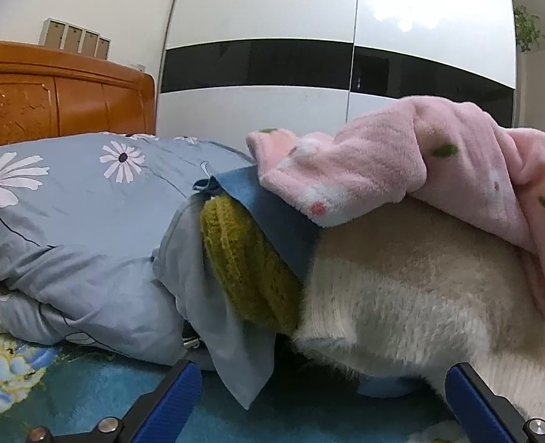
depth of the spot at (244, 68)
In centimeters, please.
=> 145.8 cm
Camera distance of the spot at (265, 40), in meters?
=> 1.406 m
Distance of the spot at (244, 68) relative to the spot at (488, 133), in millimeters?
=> 1525 mm
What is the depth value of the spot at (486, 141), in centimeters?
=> 18.1 cm
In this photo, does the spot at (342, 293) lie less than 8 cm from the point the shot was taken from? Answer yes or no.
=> No
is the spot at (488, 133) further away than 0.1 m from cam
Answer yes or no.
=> Yes
